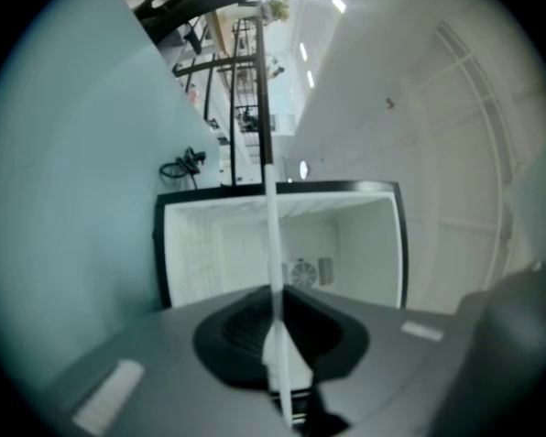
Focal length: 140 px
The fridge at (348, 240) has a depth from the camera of 34.1 centimeters.
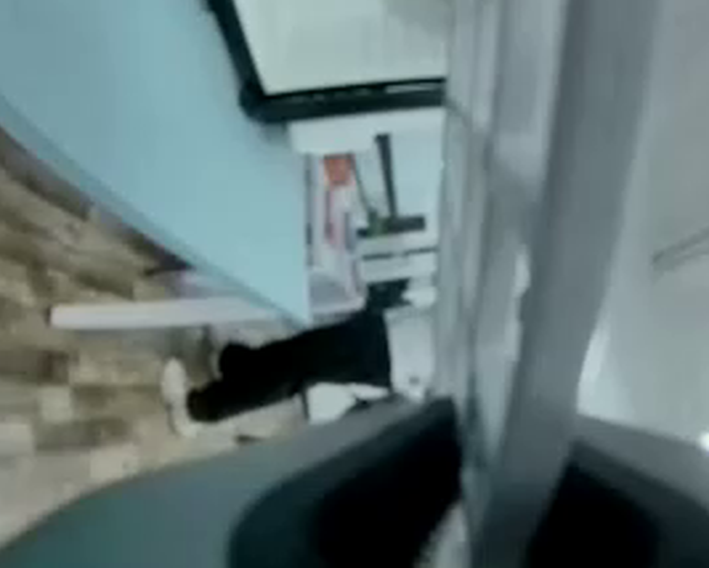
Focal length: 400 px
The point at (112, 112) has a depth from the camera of 32.7 centimeters.
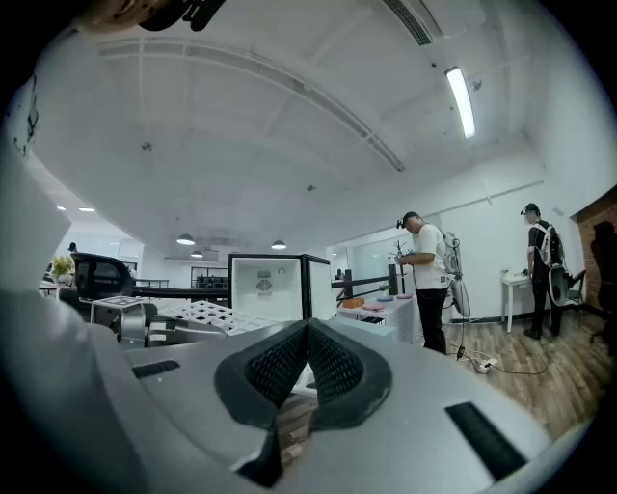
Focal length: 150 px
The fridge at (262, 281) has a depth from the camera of 91.0 centimeters.
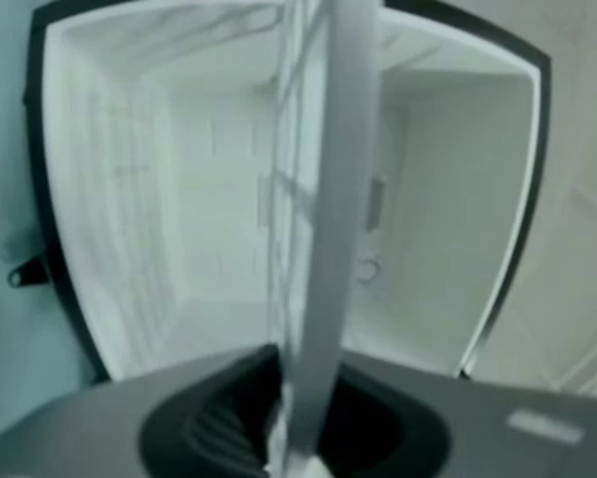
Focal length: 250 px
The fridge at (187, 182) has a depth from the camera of 33.2 centimeters.
